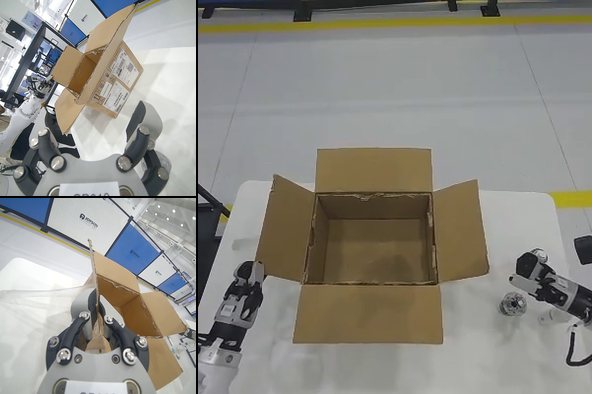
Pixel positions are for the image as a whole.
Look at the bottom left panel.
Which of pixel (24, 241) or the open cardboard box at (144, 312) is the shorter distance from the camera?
The open cardboard box at (144, 312).
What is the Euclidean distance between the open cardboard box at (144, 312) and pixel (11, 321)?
Approximately 51.7 cm.
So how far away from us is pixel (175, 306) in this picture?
Approximately 397.4 cm.
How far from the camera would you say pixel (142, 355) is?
Approximately 6.4 cm.
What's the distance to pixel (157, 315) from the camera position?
Approximately 40.4 cm.
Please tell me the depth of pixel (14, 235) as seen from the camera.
Approximately 130.1 cm.
